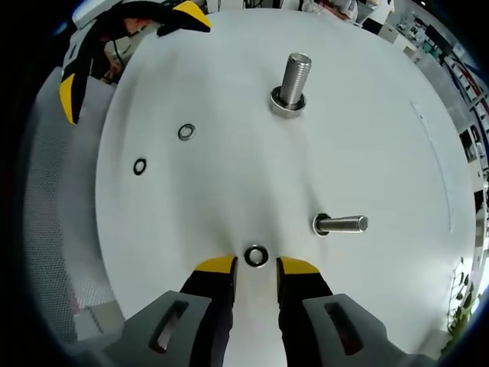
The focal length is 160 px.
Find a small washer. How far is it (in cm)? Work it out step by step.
Location: (255, 255)
Edges: (247, 264), (264, 247)
Apparent span = sqrt((264 - 247)**2 + (264 - 247)**2) = 24 px
True span ~ 1.9 cm
Distance from the camera = focal length * true span / apparent span = 160 * 1.9 / 24 = 12.7 cm
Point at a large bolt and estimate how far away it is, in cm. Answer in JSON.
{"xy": [287, 99], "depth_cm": 13.1}
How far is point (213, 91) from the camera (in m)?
0.159
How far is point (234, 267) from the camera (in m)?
0.088
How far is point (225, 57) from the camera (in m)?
0.177
